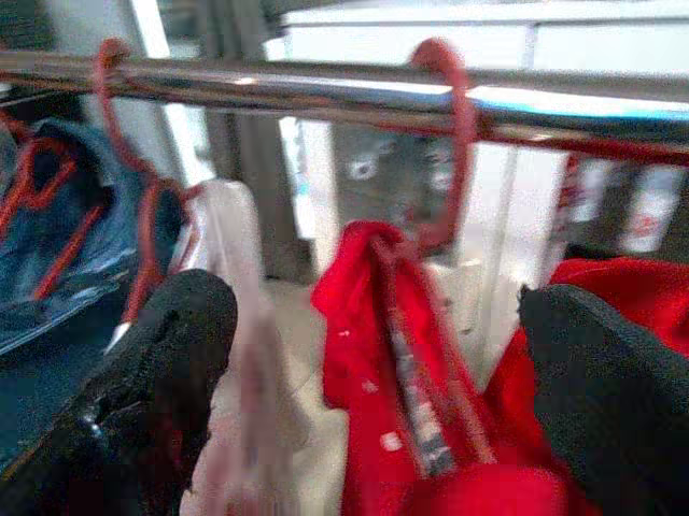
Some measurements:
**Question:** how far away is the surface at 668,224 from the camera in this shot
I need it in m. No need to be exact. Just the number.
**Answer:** 0.61

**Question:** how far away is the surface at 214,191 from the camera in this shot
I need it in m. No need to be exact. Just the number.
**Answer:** 0.34

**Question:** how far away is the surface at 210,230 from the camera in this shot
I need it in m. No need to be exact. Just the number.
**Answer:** 0.33

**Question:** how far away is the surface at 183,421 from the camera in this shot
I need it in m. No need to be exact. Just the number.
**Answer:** 0.07

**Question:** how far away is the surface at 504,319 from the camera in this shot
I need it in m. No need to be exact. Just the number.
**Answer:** 0.74

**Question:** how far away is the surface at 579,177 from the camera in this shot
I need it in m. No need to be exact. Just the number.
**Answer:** 0.62

